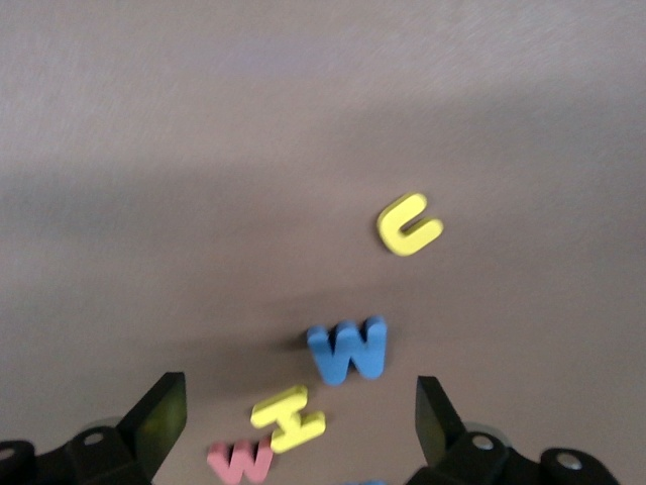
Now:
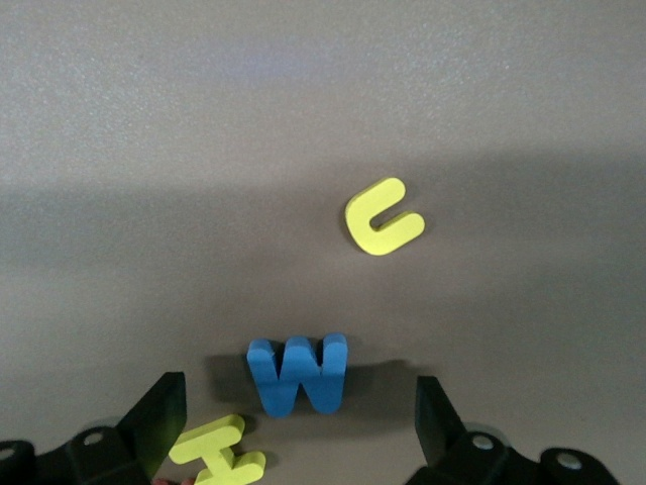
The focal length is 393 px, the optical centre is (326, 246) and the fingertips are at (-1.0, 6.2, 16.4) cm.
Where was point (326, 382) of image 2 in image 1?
[371, 355]
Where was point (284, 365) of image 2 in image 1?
[337, 344]
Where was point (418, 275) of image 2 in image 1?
[438, 266]
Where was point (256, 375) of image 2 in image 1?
[316, 353]
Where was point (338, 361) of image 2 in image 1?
[379, 338]
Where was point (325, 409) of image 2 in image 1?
[371, 376]
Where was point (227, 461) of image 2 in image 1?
[296, 421]
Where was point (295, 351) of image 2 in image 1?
[344, 332]
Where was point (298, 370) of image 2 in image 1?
[348, 347]
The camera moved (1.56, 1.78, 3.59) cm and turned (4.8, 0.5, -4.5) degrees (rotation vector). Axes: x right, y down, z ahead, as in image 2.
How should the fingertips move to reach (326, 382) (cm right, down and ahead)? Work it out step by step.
In image 1: (371, 355)
Lens distortion: small
With the camera's turn undone = (371, 355) rotated by (-4.8, -0.5, 4.5) degrees = (358, 394)
Parallax in x = 358 - 326 = 32 px
Pixels from centre = 358 - 326 = 32 px
Depth = (focal length * move right - pixels from centre * move ahead) / parallax = (393 * 1.56 - 32 * 3.59) / 32 = (613.08 - 114.88) / 32 = 498.2 / 32 = 15.6 cm
Right of the camera = (x - centre x) * depth / focal length = (326 - 326) * 15.6 / 393 = 0.0 cm
Down from the camera = (y - centre y) * depth / focal length = (382 - 246) * 15.6 / 393 = 5.4 cm
From the fingertips = (right, down, depth) - fingertips = (0.0, 5.4, 15.6) - (-1.0, 6.2, 16.4) = (1.0, -0.8, -0.8) cm
Between the fingers? yes
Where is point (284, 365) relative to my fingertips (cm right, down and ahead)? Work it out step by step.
In image 1: (337, 344)
Lens distortion: small
With the camera's turn undone = (337, 344) rotated by (-4.8, -0.5, 4.5) degrees = (325, 380)
Parallax in x = 325 - 284 = 41 px
Pixels from centre = 325 - 326 = -1 px
Depth = (focal length * move right - pixels from centre * move ahead) / parallax = (393 * 1.56 - (-1) * 3.59) / 41 = (613.08 - (-3.59)) / 41 = 616.67 / 41 = 15.0 cm
Right of the camera = (x - centre x) * depth / focal length = (284 - 326) * 15.0 / 393 = -1.6 cm
Down from the camera = (y - centre y) * depth / focal length = (365 - 246) * 15.0 / 393 = 4.5 cm
From the fingertips = (right, down, depth) - fingertips = (-1.6, 4.5, 15.0) - (-1.0, 6.2, 16.4) = (-0.6, -1.7, -1.4) cm
Between the fingers? no
